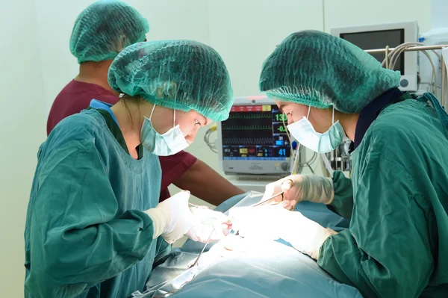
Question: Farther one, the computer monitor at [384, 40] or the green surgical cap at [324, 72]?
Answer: The computer monitor

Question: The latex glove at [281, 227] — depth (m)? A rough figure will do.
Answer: 1.6 m

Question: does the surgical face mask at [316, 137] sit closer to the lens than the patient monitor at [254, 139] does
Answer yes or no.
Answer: Yes

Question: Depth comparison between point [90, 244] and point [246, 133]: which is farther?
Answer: Point [246, 133]

